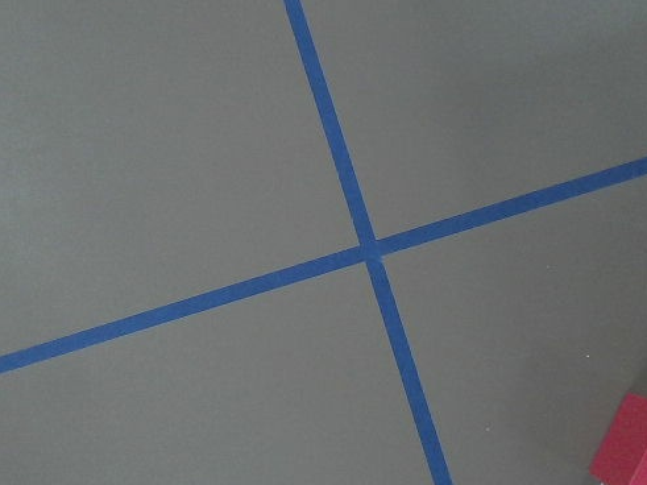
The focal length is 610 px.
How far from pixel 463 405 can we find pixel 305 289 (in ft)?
0.376

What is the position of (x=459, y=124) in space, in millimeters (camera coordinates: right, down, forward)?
(82, -71, 373)

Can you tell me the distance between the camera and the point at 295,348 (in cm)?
36.4

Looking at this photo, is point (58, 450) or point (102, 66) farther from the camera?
point (102, 66)

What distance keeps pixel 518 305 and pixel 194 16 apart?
0.267 meters

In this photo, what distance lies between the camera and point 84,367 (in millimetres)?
370

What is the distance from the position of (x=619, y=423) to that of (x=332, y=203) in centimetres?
20.5

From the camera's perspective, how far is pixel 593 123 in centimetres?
36.8

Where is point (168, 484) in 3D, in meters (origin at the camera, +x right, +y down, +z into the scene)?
(-0.093, 0.145, 0.359)

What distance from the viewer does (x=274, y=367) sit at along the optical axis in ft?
1.191

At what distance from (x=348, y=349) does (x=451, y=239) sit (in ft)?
0.295

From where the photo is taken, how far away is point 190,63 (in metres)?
0.387

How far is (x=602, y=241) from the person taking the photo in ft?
1.180

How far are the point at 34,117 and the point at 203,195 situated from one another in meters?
0.121

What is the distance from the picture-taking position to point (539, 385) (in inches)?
13.88

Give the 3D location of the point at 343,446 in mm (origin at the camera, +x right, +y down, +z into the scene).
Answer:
(12, 120, 355)

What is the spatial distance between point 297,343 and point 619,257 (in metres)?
0.195

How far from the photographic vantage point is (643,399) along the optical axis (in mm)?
326

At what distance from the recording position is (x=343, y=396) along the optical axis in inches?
14.12
